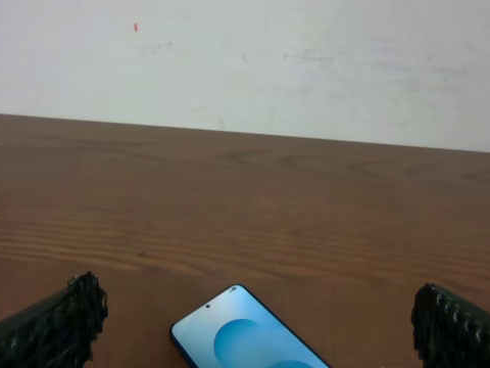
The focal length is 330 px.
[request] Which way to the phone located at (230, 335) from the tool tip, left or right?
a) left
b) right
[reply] a
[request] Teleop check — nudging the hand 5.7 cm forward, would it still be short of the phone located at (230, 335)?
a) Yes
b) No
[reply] a
